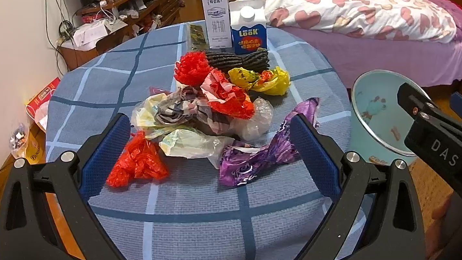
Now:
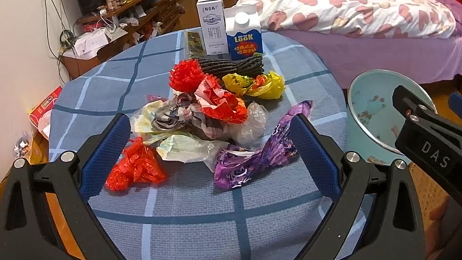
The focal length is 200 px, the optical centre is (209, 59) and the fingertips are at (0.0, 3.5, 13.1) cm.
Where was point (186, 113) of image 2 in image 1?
[191, 107]
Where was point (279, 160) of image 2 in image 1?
[285, 157]
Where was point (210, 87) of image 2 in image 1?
[216, 81]
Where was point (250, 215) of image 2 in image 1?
[255, 213]
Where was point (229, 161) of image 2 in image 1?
[235, 158]
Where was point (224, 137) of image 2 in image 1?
[229, 132]
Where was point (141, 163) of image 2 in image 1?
[142, 158]
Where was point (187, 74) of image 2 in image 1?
[193, 67]
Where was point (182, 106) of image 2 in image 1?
[187, 100]
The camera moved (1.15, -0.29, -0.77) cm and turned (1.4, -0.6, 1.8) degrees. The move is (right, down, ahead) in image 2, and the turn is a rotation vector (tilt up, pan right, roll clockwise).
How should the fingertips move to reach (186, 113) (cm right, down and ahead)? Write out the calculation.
Match in image 1: (191, 107)
Lens distortion: small
Without the rotation = (191, 107) rotated by (-1.4, 0.6, -1.8) degrees = (195, 113)
Parallax in x = 195 - 186 = 9 px, too small to triangulate
Depth ≈ 23.3 cm
Right of the camera ≈ -2.8 cm
Down from the camera ≈ 6.4 cm
Offset = (right, down, depth) - fingertips = (-2.8, 6.4, 23.3) - (0.0, 3.5, 13.1) = (-2.8, 2.9, 10.2) cm
Would the fingertips close on that exact spot? no
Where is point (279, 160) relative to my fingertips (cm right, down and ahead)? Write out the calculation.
Match in image 1: (285, 157)
Lens distortion: too large to triangulate
Depth ≈ 20.1 cm
Right of the camera ≈ 8.1 cm
Down from the camera ≈ 11.6 cm
Offset = (right, down, depth) - fingertips = (8.1, 11.6, 20.1) - (0.0, 3.5, 13.1) = (8.1, 8.1, 7.0) cm
Would the fingertips close on that exact spot? no
